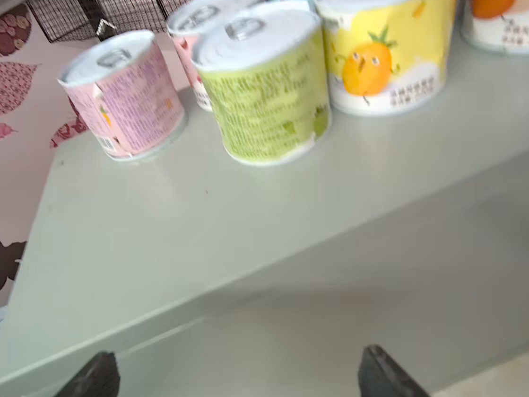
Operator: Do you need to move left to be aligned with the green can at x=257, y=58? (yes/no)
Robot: No.
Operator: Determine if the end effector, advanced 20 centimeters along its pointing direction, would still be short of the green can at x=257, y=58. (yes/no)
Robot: No.
